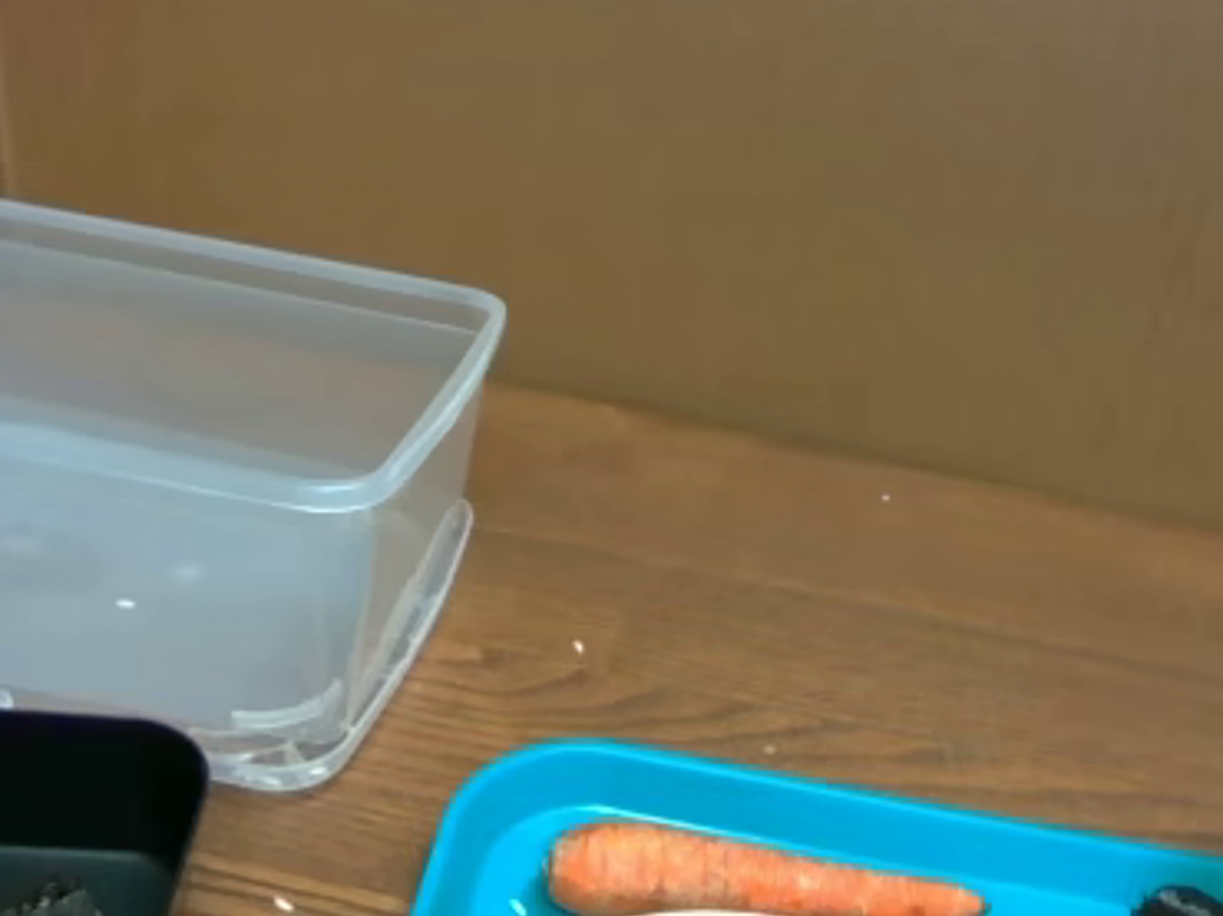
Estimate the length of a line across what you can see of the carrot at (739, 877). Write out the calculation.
Real size ≈ 12.2 cm
Edge pixels: (550, 868), (963, 889)
Apparent size = √((963 - 550)² + (889 - 868)²) = 414 px
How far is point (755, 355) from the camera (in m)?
0.594
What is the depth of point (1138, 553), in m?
0.555
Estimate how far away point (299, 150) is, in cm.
56.9
